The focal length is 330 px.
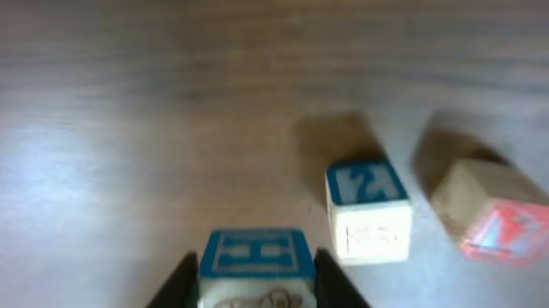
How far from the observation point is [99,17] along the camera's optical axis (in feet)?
0.390

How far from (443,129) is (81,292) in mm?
230

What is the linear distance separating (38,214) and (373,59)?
0.185 m

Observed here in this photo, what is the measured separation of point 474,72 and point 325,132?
62 mm

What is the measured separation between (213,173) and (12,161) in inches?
3.88

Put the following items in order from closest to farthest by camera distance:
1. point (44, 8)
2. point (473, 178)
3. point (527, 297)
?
point (44, 8), point (473, 178), point (527, 297)

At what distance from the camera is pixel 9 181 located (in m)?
0.159

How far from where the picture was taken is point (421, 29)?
0.121m

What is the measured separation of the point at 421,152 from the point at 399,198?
0.103 ft

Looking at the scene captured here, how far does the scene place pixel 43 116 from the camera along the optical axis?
5.52 inches

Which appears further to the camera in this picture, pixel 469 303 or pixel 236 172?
pixel 469 303

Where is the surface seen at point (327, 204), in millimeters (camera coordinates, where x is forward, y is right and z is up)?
(164, 26, -25)

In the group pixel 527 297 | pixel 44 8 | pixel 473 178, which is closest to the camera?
pixel 44 8

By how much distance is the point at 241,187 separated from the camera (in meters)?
0.160

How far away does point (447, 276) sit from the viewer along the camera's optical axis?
0.635 feet

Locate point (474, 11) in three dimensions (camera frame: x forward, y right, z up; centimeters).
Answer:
(11.8, 7.1, 5.1)

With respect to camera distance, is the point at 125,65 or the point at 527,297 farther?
the point at 527,297

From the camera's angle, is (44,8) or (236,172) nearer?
(44,8)

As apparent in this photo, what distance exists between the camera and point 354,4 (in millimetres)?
117

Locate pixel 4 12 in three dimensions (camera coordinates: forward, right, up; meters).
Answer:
(0.118, -0.102, 0.054)

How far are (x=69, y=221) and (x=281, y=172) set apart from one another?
0.120 metres

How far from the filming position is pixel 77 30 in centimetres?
12.1

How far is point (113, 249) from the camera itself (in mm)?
184
